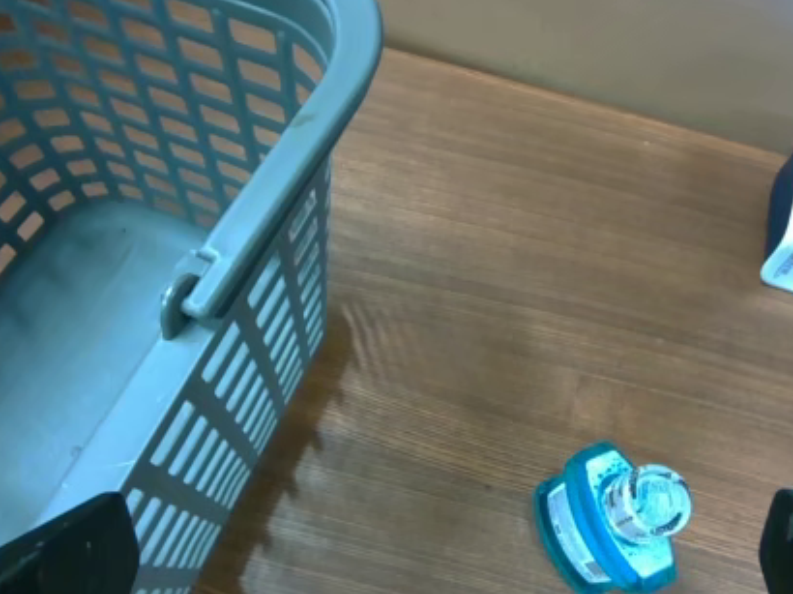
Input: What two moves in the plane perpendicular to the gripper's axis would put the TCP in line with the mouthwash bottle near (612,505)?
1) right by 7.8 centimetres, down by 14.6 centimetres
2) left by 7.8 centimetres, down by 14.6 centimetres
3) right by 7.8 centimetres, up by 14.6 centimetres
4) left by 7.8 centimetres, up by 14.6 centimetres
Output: 1
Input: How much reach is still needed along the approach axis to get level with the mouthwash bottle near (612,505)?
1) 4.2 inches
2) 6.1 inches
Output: 2
